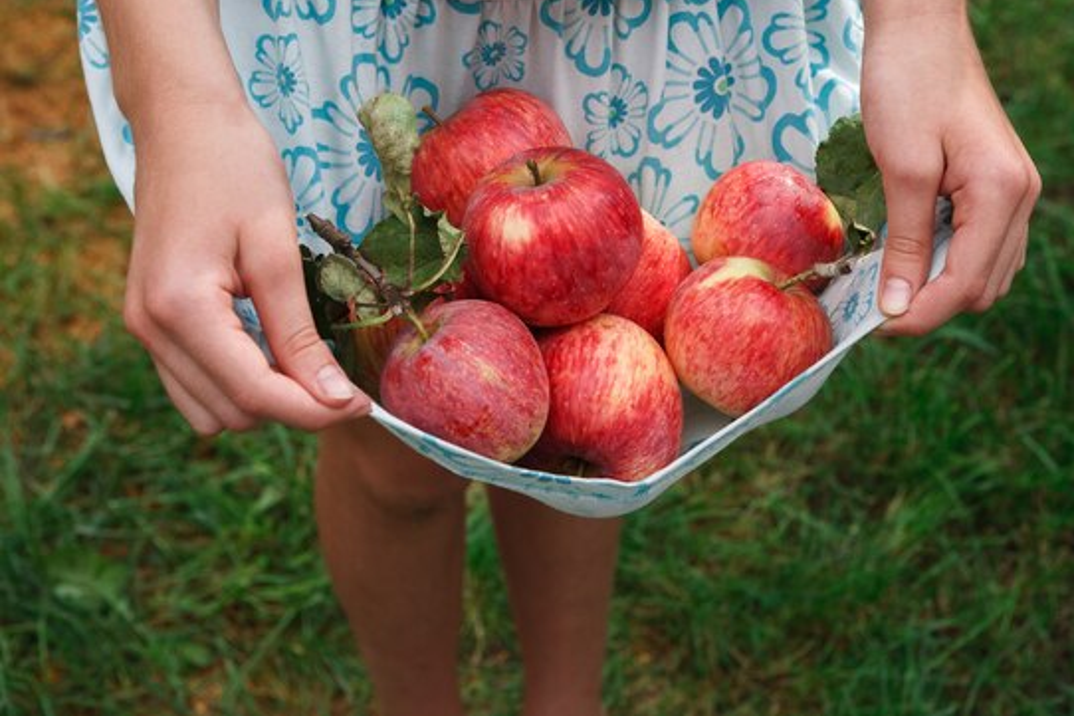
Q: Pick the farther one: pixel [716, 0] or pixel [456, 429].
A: pixel [716, 0]
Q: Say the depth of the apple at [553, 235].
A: around 88.9 centimetres
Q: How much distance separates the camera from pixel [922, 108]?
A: around 90.4 centimetres
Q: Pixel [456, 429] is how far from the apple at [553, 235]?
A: around 8.6 centimetres
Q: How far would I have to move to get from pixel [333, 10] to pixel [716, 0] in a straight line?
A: around 17.1 centimetres
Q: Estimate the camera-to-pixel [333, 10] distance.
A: around 95.4 centimetres
